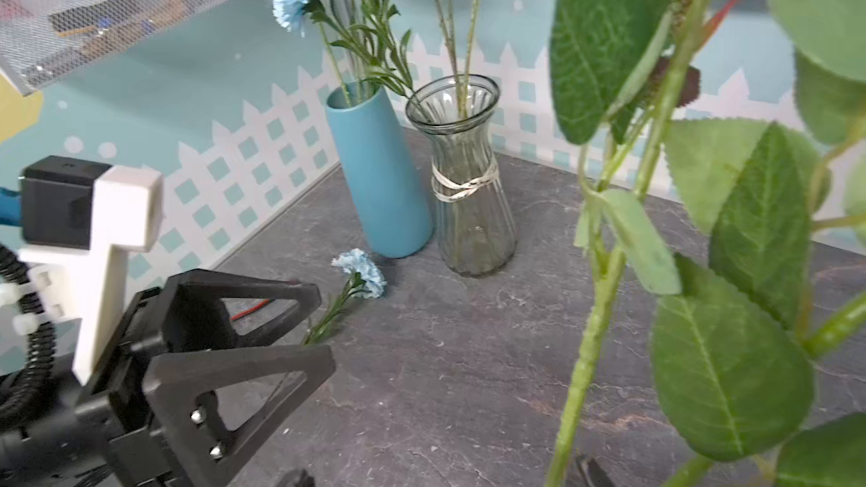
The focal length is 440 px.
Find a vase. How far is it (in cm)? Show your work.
Position in the image: (476, 237)
Edge pixels: (449, 76), (473, 275)
Span in the image = √((473 − 449)² + (275 − 76)²) = 200 px
True span ≈ 22.6 cm
Distance = focal length × true span / span in the image = 440 × 22.6 / 200 = 49.7 cm
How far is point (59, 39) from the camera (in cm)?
42.3
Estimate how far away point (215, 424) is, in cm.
21.4
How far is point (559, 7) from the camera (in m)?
0.090
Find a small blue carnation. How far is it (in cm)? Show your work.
Position in the image: (354, 261)
Edge pixels: (343, 253), (380, 295)
Span in the image = √((380 − 343)² + (295 − 253)²) = 56 px
True span ≈ 7.0 cm
Distance = focal length × true span / span in the image = 440 × 7.0 / 56 = 55.0 cm
